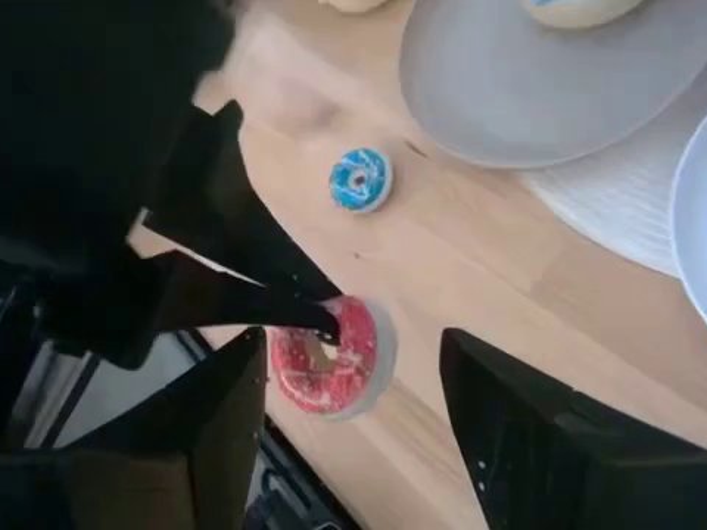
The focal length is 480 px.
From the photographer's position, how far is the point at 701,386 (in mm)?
250

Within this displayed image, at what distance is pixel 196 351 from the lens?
42.6 centimetres

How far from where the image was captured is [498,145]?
317 mm

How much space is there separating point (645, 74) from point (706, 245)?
0.341 feet

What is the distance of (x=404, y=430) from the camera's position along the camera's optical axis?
32.2 centimetres

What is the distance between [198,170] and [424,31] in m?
0.293

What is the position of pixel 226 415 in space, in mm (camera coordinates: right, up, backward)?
(-18, -22, -67)

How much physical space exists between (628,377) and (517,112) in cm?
17.2

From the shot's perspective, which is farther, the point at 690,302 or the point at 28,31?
the point at 690,302

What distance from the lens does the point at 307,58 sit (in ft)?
1.389

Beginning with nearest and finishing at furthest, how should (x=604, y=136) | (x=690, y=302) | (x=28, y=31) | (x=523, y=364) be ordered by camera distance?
(x=28, y=31)
(x=523, y=364)
(x=690, y=302)
(x=604, y=136)

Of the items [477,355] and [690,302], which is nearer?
[477,355]

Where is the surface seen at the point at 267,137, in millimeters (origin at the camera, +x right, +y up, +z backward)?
(-80, 117, -432)

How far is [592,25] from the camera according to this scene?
301mm

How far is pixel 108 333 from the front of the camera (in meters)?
0.108

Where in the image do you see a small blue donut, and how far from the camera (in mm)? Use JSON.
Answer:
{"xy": [360, 175], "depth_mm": 355}

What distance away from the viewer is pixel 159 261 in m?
0.113

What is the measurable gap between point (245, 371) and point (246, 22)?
48.5 centimetres
